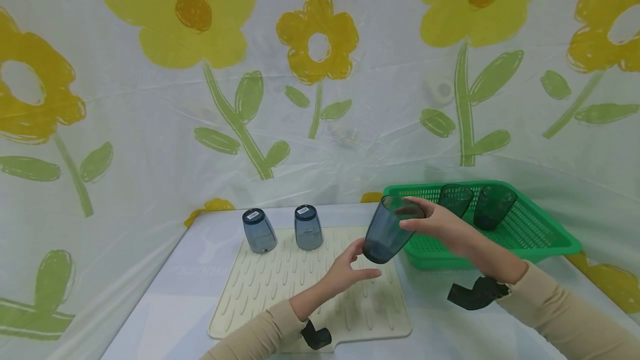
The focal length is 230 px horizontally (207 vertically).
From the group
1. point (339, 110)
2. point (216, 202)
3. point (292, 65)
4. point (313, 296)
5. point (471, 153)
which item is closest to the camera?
point (313, 296)

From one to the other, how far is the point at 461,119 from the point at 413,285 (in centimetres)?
49.5

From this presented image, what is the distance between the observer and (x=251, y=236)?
0.595 metres

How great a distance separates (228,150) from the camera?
66.5cm

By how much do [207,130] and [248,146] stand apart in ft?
0.371

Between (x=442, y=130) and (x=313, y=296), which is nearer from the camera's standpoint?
(x=313, y=296)

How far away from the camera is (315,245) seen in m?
0.616

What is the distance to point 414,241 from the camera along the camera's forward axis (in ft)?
1.638

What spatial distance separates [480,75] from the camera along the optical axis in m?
0.583

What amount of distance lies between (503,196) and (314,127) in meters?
0.532

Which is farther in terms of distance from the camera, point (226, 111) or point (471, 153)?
point (471, 153)

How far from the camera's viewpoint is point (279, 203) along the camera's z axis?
79.0 centimetres

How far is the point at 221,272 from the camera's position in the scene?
0.579 m

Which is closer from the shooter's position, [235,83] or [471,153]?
[235,83]

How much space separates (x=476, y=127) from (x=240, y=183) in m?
0.712

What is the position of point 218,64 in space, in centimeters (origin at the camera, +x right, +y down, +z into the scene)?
(-24.3, -29.7, 54.9)

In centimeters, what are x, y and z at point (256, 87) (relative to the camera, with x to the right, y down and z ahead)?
(-16.2, -25.4, 58.3)

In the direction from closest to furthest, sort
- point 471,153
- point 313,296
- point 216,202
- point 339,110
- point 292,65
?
point 313,296
point 292,65
point 339,110
point 471,153
point 216,202

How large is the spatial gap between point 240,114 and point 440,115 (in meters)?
0.537

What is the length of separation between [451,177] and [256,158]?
601 millimetres

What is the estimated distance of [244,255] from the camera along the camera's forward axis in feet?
2.043

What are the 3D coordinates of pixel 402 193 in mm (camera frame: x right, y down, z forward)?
(240, 47, 697)

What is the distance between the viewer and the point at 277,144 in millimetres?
672
